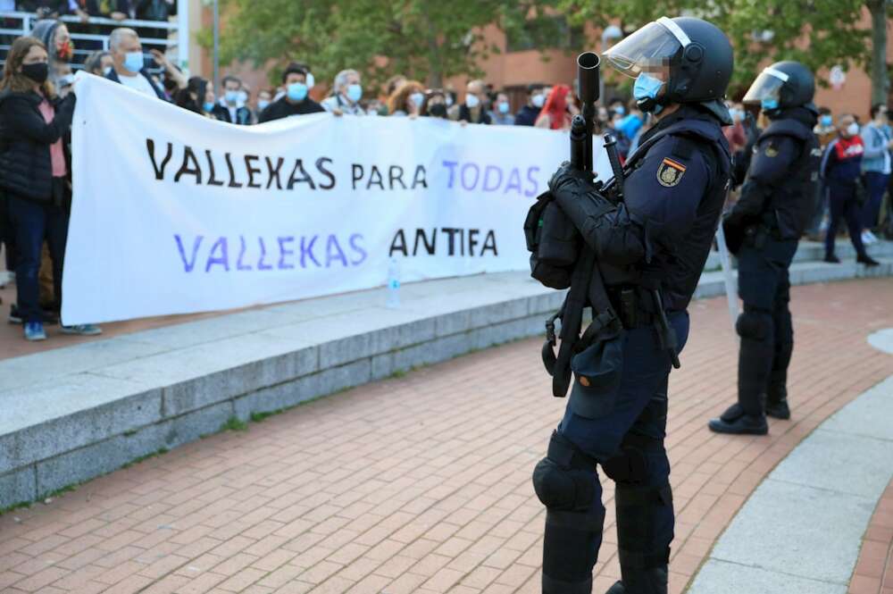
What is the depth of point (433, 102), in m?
11.328
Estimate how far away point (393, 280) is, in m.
8.289
